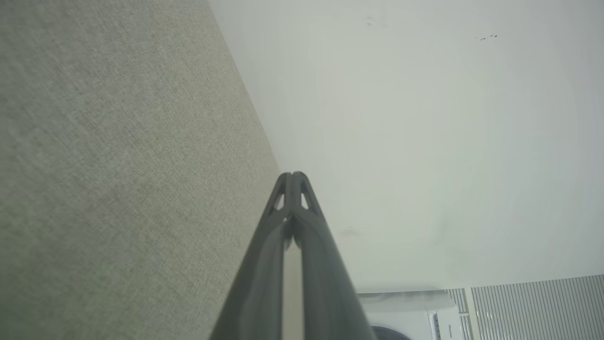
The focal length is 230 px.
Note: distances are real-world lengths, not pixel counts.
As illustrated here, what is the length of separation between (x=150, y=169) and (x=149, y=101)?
52mm

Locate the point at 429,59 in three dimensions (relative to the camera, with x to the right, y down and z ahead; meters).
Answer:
(0.260, -0.211, 0.462)

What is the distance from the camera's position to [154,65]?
180 mm

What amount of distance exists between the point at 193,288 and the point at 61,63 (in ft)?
0.576

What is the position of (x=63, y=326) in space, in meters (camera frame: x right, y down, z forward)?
(-0.120, 0.082, 0.106)

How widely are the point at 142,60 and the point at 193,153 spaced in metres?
0.081

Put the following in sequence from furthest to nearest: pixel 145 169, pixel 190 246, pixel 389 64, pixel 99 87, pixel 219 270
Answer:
1. pixel 389 64
2. pixel 219 270
3. pixel 190 246
4. pixel 145 169
5. pixel 99 87

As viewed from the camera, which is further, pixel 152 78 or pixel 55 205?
pixel 152 78

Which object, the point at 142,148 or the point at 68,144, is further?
the point at 142,148

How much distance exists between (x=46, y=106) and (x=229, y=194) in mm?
160

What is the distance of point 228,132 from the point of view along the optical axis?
269 mm

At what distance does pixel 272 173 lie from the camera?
0.378 metres

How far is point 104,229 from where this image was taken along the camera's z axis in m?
0.130

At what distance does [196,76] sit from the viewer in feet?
0.756

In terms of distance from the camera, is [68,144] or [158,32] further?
[158,32]

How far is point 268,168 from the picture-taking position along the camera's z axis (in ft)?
1.198

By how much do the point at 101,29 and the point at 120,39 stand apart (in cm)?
1.3

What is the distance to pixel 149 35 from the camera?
0.180m

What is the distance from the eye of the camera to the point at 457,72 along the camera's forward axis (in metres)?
0.471

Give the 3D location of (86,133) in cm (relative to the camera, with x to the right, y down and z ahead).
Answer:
(-12.4, -1.7, 12.7)

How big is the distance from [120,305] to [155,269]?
2.8 centimetres

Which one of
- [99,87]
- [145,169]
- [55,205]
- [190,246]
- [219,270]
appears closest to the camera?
[55,205]

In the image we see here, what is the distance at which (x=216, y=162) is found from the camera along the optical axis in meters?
0.238
